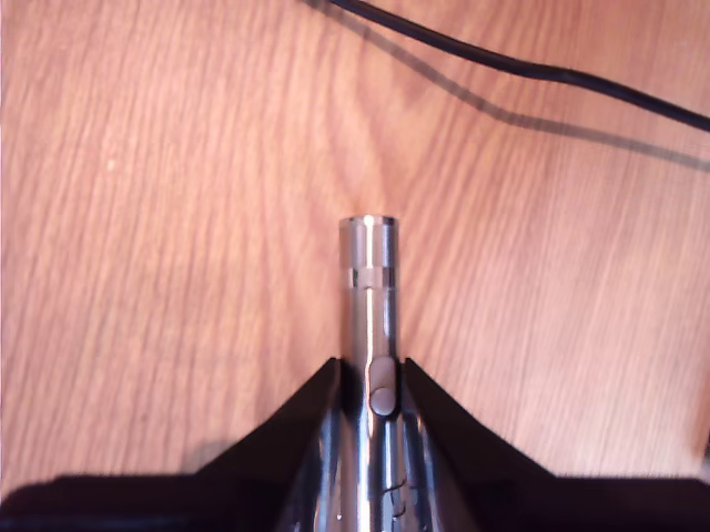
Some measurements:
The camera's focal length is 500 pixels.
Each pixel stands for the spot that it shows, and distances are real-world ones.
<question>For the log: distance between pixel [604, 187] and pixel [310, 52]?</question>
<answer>around 10.7 cm</answer>
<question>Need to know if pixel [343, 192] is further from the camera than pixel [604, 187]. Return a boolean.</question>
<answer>false</answer>
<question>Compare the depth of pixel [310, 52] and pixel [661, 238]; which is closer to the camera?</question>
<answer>pixel [310, 52]</answer>
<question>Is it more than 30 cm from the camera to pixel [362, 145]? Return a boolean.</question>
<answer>false</answer>
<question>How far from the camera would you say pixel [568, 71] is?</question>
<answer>around 14.5 cm</answer>
